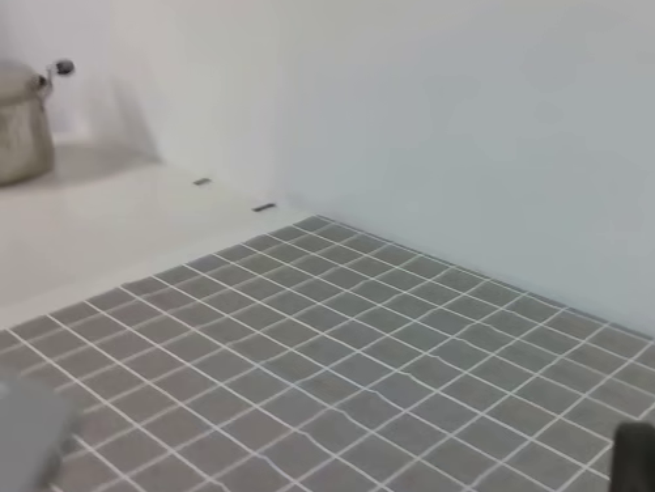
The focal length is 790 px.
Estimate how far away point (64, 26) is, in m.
1.310
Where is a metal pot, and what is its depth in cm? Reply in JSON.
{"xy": [28, 151], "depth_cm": 117.9}
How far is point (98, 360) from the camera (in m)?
0.708
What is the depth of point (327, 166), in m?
0.986
